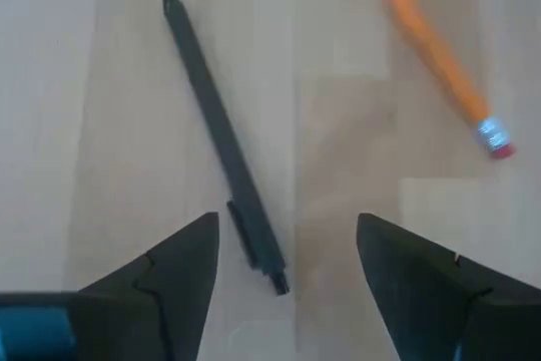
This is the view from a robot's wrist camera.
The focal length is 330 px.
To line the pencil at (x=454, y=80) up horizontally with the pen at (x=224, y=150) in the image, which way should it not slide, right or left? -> Right.
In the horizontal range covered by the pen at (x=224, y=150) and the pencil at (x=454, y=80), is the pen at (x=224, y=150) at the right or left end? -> Left.
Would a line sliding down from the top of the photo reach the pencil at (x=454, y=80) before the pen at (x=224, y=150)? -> Yes.
